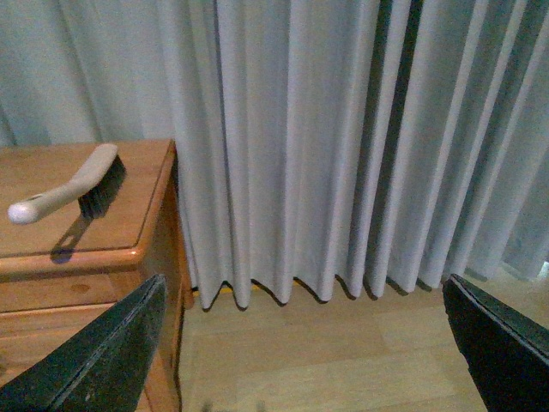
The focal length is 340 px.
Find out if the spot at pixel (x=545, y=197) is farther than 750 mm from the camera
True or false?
true
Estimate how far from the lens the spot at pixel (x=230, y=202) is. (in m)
Close to 0.825 m.
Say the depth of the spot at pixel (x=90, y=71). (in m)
Depth: 0.688 m.
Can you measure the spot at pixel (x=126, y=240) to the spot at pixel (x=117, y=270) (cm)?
Roughly 4.1 cm.
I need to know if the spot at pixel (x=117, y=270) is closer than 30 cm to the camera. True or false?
false
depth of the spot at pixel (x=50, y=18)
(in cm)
Looks like 60.9 cm.
